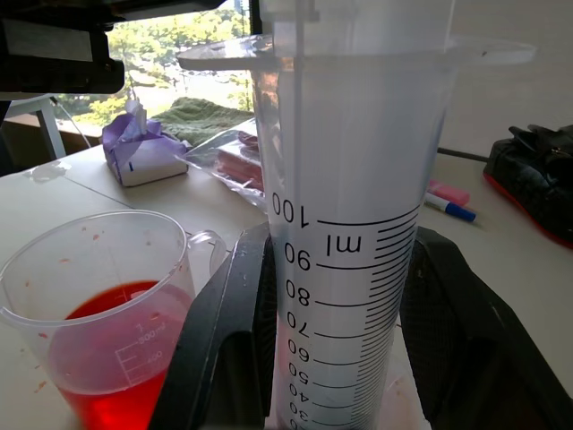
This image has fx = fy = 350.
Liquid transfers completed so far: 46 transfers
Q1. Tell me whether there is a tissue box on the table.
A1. Yes, a purple and white tissue box is on the table near the window.

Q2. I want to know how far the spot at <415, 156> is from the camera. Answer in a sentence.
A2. Relative to the camera, the spot at <415, 156> sits at a depth of 61 mm.

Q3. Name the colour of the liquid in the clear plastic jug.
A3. Bright red

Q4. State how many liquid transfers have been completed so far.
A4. 46 transfers

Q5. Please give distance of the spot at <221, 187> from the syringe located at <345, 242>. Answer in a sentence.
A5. The straight-line distance between the spot at <221, 187> and the syringe located at <345, 242> is 407 mm.

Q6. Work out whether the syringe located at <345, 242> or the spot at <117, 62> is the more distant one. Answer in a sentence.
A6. Of the syringe located at <345, 242> and the spot at <117, 62>, the one with the larger depth is the spot at <117, 62>.

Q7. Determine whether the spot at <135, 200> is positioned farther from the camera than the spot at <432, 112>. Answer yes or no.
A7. Yes

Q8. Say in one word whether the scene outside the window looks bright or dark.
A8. Bright

